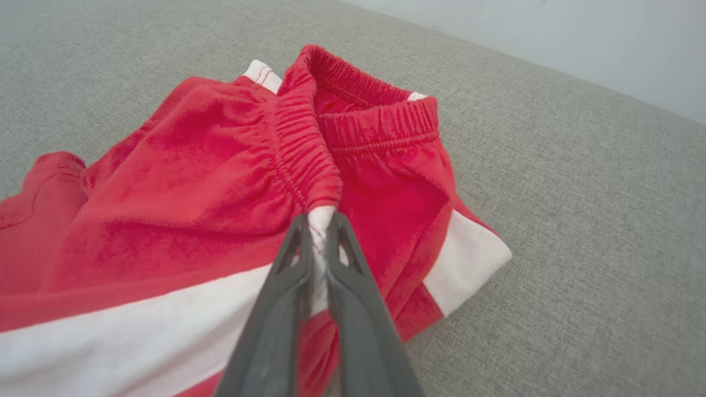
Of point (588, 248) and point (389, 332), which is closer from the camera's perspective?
point (389, 332)

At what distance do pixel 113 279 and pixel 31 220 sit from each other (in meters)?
0.076

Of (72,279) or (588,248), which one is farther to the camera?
(588,248)

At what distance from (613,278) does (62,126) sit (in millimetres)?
345

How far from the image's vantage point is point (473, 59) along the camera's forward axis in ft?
0.945

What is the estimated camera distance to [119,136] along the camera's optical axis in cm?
21.4

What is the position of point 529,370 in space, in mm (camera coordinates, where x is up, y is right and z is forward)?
(-68, 69, 130)

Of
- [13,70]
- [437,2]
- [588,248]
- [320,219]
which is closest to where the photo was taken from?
[320,219]

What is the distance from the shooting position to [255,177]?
0.134m

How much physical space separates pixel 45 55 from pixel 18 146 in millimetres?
140

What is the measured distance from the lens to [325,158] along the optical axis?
0.417 ft

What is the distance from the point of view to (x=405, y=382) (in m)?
0.056

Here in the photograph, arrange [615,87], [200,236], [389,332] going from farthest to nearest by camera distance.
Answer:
[615,87] > [200,236] > [389,332]

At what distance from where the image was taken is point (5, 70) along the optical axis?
0.289 metres

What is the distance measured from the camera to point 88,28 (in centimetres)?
33.0

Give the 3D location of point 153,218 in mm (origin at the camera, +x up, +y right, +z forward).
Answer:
(-8, -76, 123)

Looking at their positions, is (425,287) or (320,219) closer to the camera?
(320,219)

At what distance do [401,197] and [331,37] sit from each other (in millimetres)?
214

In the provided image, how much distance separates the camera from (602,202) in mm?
183

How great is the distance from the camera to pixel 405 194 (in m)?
0.148

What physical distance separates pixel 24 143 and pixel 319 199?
24.7cm

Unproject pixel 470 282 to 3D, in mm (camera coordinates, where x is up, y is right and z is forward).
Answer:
(-34, 48, 137)

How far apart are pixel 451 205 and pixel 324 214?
6.0 cm
